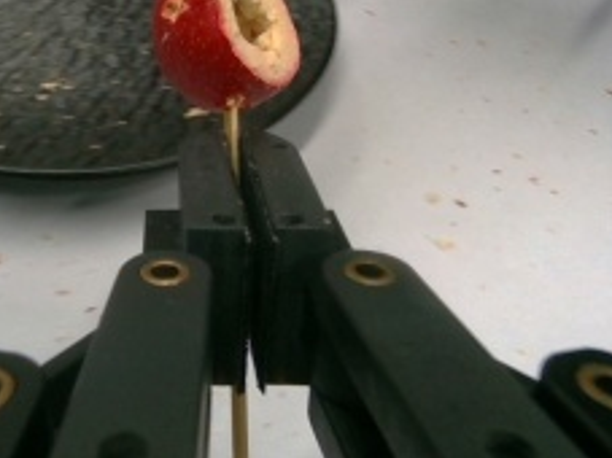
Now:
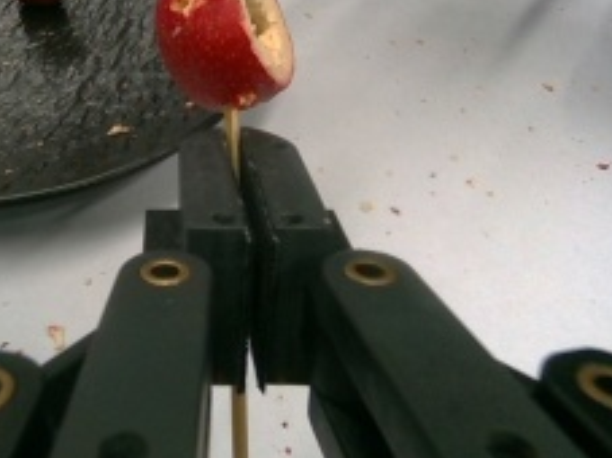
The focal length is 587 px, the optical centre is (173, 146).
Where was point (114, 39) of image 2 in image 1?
hidden
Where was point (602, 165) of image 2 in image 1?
out of view
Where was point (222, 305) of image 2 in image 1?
on the gripper
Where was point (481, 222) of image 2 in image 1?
[545, 218]
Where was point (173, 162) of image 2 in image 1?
hidden
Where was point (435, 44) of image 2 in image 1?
[497, 45]
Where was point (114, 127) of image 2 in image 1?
[191, 111]
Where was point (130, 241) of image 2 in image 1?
hidden
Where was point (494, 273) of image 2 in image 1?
[560, 268]
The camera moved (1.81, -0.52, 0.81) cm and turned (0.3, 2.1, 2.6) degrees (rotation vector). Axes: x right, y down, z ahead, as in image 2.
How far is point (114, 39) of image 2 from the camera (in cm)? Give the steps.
In image 1: hidden, so can't triangulate
Estimated depth ~ 23.7 cm
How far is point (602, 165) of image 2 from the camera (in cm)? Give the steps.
In image 1: out of view, so can't triangulate
Estimated depth ~ 21.5 cm
